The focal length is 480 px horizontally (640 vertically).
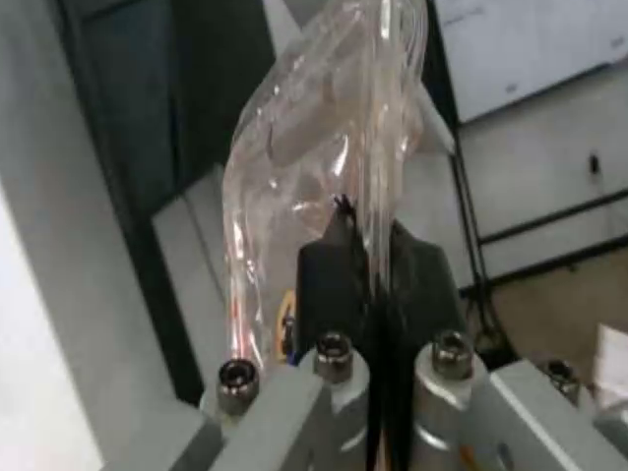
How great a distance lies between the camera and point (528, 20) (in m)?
2.570

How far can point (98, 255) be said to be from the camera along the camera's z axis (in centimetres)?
81.8

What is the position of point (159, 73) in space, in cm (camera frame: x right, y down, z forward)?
(-26.7, -21.1, 83.2)

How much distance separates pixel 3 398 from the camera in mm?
746

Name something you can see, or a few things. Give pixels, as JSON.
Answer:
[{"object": "clear plastic clamshell tray", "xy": [329, 165]}]

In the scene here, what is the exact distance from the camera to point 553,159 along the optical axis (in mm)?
2930

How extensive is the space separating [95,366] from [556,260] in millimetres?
2973

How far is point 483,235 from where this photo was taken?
3078 millimetres

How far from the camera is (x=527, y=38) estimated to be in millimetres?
2588

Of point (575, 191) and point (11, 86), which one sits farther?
point (575, 191)

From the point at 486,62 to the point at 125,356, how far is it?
2.380 metres

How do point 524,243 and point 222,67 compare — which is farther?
point 524,243

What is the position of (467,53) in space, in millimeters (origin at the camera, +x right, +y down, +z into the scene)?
(849, -758, 2642)

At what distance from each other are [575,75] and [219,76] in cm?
228.6

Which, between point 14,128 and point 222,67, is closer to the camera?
point 14,128

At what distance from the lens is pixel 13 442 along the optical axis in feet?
2.506

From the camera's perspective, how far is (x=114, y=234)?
2.830ft

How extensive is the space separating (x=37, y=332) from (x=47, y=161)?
198 mm
